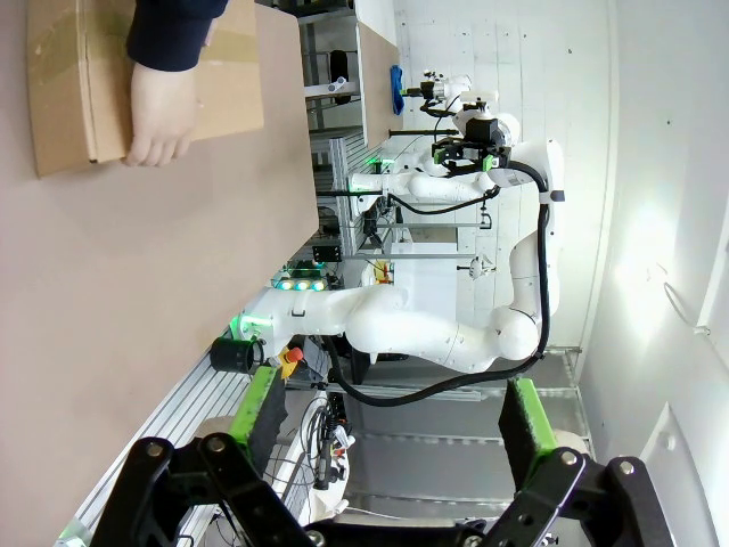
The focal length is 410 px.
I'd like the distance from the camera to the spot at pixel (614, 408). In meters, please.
2.983 m.
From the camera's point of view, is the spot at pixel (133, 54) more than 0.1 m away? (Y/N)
Y.
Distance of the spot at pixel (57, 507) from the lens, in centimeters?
32.0 cm.
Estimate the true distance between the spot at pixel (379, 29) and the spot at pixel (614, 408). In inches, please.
133.0 in.
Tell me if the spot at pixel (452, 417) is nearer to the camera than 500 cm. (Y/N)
Y.
